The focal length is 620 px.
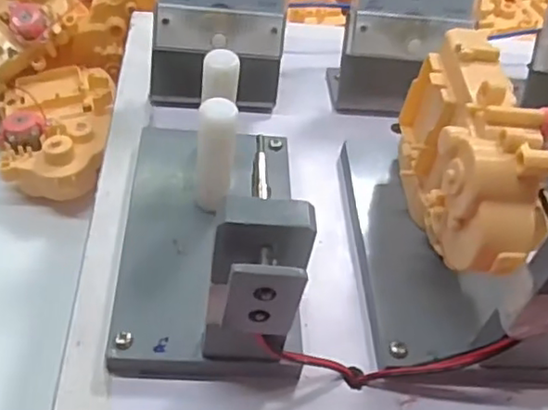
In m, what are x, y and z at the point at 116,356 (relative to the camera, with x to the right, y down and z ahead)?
(-0.054, 0.052, 0.214)

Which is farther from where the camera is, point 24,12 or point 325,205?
point 24,12

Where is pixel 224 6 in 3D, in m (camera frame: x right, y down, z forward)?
(-0.024, -0.098, 0.302)

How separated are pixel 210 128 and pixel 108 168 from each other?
75 millimetres

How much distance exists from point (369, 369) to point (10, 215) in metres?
0.22

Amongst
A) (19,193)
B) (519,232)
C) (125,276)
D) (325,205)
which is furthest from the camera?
(19,193)

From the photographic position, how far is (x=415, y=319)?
24.4 cm

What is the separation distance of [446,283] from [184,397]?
0.369 ft

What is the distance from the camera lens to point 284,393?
0.23 m

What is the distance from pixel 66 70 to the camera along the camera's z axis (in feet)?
1.29

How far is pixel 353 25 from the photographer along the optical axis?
0.31 m

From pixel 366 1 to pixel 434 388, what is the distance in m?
0.19

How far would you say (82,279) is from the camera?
0.24 metres

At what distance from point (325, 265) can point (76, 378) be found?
109 millimetres

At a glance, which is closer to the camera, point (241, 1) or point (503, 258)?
point (503, 258)

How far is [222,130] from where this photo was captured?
231 millimetres

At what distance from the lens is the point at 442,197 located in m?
0.23

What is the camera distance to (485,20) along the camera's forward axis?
0.50 m

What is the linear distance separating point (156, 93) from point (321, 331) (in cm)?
15.0

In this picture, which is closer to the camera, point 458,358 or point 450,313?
point 458,358

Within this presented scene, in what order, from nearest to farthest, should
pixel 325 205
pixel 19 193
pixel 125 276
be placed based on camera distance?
pixel 125 276 → pixel 325 205 → pixel 19 193

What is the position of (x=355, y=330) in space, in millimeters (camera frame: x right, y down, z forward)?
(32, 49, 247)

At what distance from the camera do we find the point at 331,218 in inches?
11.23
